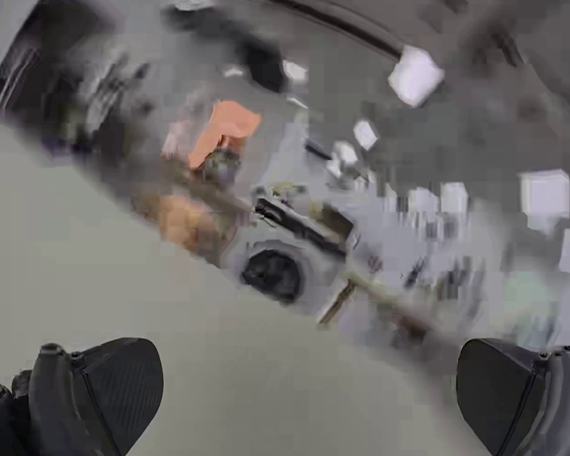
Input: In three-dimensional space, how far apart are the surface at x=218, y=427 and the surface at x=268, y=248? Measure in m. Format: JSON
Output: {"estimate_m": 1.147}
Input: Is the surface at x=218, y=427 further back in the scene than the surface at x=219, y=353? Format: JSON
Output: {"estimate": false}
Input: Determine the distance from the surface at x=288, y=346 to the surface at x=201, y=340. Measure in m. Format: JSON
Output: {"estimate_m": 0.316}
